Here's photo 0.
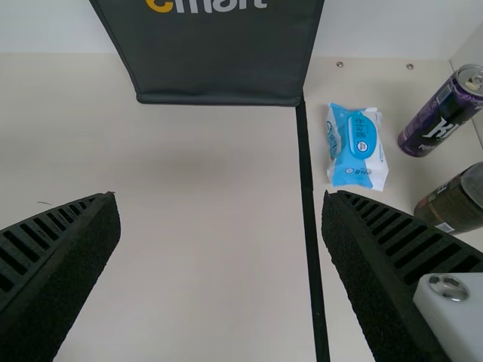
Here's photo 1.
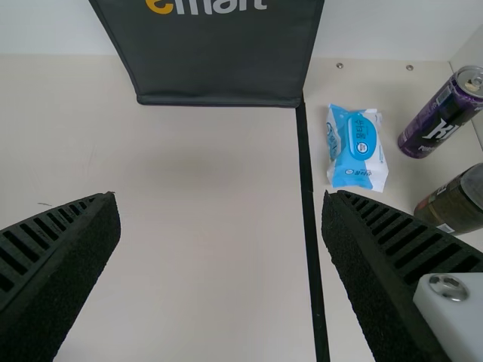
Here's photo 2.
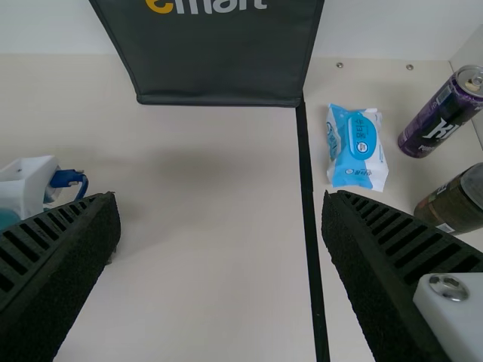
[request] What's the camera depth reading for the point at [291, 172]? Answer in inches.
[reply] 19.2
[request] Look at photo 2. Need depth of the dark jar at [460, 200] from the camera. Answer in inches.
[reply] 14.0
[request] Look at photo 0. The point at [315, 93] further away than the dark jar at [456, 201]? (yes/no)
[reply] Yes
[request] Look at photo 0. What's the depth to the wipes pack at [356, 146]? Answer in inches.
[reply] 17.5
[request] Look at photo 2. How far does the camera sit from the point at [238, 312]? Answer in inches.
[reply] 15.6
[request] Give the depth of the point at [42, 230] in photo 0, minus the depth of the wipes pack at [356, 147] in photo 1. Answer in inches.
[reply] -14.1
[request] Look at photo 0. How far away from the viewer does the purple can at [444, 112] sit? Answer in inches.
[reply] 16.1
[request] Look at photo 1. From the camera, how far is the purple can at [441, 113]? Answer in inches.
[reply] 16.2
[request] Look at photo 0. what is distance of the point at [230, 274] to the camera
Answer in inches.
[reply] 16.5
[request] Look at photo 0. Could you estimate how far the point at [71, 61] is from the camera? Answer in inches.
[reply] 23.1
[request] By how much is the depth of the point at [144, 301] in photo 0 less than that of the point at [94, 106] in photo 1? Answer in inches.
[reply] 5.5
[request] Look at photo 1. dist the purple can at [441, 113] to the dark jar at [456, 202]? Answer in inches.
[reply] 5.2
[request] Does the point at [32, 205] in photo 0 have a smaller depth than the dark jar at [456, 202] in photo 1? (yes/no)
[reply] No
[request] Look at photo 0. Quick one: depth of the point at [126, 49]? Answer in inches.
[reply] 17.4
